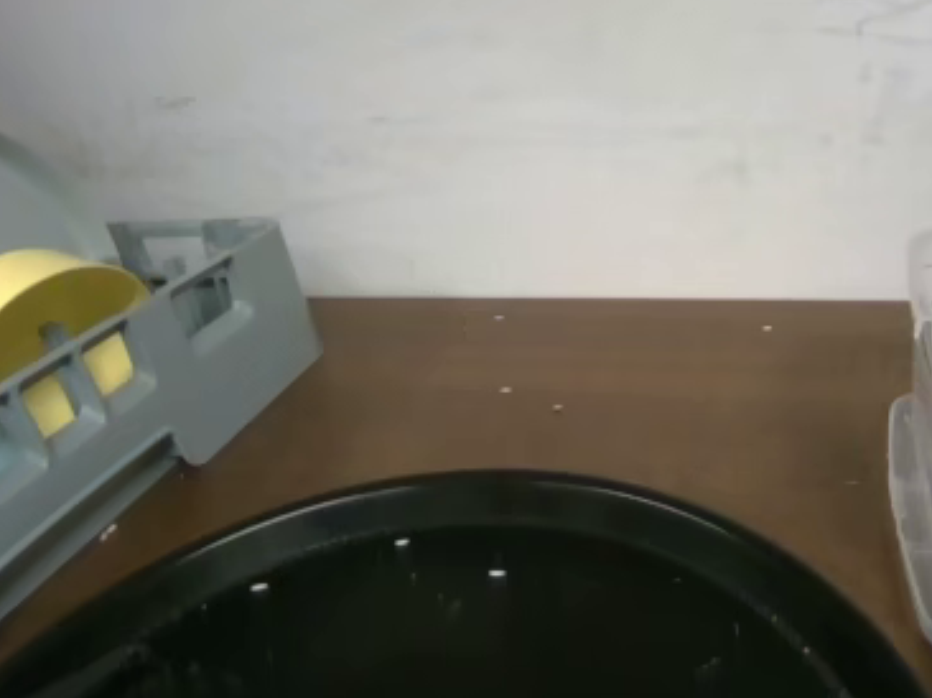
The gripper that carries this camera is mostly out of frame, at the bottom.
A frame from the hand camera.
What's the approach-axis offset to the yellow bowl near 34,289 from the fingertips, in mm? About 334 mm.
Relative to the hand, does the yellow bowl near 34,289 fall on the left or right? My answer: left.
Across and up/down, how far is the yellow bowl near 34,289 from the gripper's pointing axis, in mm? Move 274 mm left and 57 mm down.
